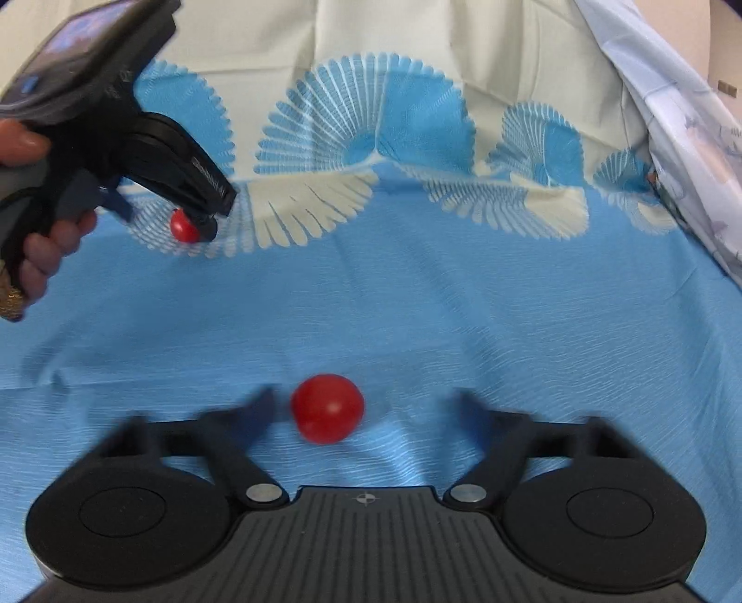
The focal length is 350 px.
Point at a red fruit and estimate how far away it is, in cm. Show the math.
Pixel: (325, 405)
Endpoints: (295, 419), (361, 396)
Span in the image = √((361 − 295)² + (419 − 396)²) = 70 px
Actual span ≈ 2.8 cm
Depth = focal length × actual span / span in the image = 350 × 2.8 / 70 = 14.0 cm
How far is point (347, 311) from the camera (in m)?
0.195
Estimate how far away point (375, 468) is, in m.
0.126
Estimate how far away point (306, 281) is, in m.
0.213
